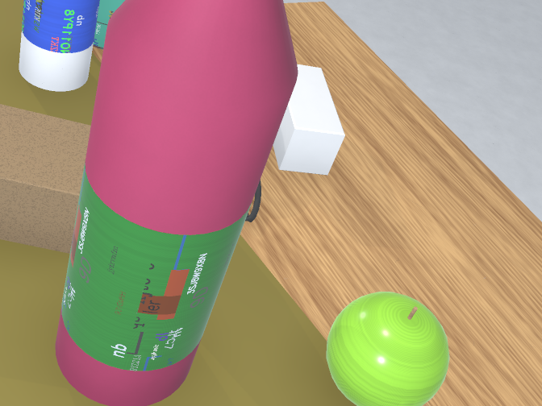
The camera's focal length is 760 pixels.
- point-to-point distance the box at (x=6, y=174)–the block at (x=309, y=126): 26 cm
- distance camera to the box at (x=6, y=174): 50 cm
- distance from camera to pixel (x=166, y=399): 48 cm
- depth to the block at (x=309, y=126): 65 cm
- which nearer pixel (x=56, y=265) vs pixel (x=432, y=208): pixel (x=56, y=265)
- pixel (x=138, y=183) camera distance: 35 cm
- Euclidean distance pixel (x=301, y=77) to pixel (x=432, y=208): 17 cm
